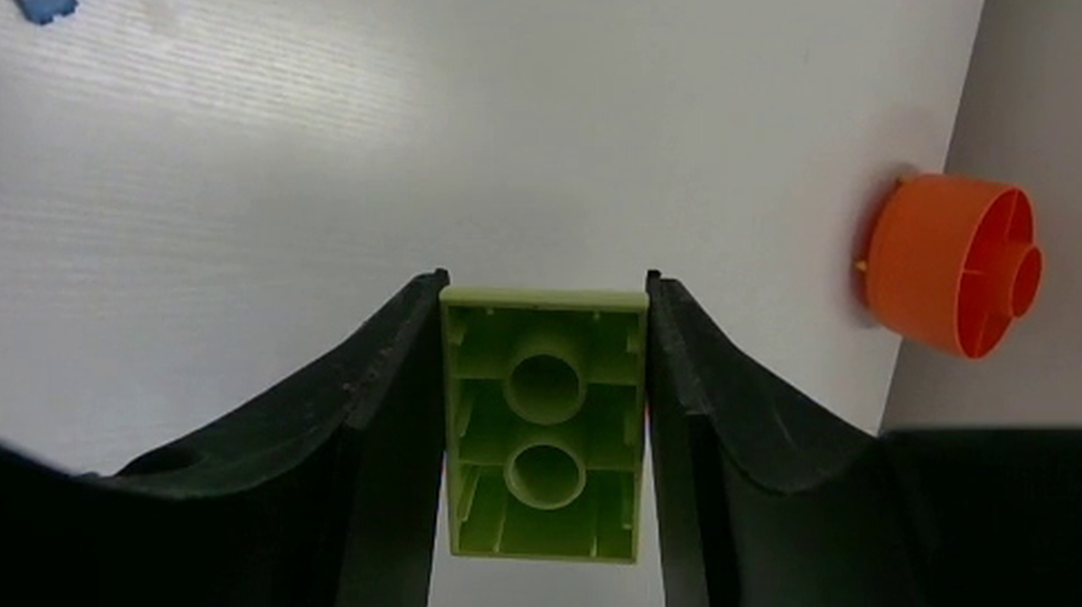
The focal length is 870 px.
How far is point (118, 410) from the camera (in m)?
0.35
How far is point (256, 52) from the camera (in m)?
0.36
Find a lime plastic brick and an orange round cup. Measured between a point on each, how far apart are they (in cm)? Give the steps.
Lime plastic brick: at (542, 364), depth ≈ 14.3 cm
Orange round cup: at (956, 258), depth ≈ 67.2 cm
Offset in the image plane ≈ 29.6 cm
Depth offset = 67.2 − 14.3 = 52.9 cm
Straight-line distance = √(offset in the image plane² + depth offset²) = √(29.6² + 52.9²) = 60.6 cm
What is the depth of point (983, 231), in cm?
72.1
